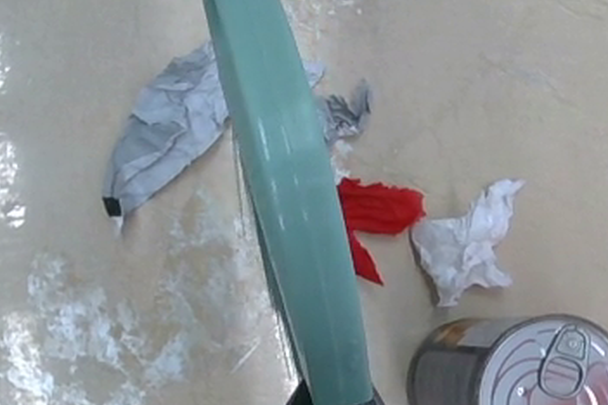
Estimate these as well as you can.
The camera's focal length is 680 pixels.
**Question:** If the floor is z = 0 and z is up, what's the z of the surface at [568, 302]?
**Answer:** 0.000 metres.

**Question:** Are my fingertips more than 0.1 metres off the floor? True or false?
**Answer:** True.

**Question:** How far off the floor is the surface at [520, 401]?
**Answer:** 0.106 metres.

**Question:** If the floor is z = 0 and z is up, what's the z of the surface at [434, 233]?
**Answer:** 0.019 metres.

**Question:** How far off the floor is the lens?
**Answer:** 0.379 metres.

